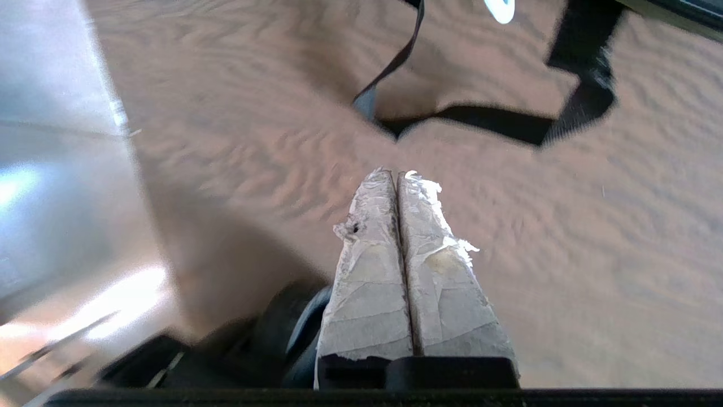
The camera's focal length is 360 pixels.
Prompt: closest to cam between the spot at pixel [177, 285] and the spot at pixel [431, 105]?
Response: The spot at pixel [431, 105].

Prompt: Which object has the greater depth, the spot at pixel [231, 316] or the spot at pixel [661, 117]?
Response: That would be the spot at pixel [231, 316].

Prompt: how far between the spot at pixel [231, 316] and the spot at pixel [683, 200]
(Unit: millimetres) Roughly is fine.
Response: The distance is about 660 mm.

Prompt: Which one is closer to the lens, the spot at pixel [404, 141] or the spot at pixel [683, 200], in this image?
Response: Pretty sure it's the spot at pixel [683, 200].

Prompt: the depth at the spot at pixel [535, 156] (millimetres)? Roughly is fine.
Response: 311 mm.

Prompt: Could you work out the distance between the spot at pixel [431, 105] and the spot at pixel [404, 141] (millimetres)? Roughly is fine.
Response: I get 45 mm.

